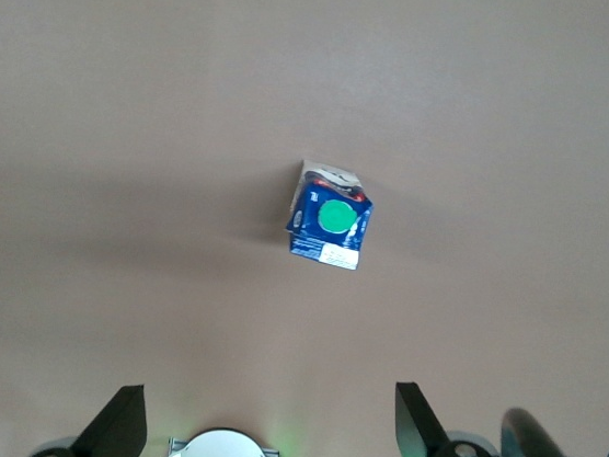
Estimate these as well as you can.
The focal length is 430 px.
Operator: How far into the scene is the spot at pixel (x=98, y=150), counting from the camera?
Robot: It's 58.4 cm away.
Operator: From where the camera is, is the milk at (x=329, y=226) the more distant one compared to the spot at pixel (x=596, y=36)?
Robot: no
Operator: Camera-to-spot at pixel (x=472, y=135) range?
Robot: Approximately 60.5 cm.
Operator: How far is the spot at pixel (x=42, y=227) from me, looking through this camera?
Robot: Roughly 60.5 cm.
